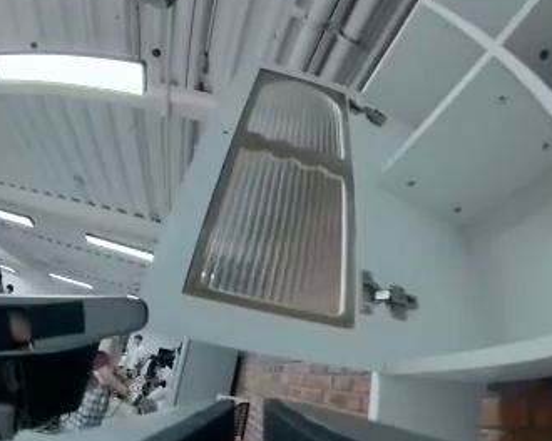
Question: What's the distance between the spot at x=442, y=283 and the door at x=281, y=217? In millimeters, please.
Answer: 286

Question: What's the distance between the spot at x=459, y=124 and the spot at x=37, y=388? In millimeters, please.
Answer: 529

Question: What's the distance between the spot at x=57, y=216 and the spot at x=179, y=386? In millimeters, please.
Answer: 3004

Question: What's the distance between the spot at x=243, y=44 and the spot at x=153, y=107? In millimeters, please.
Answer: 704

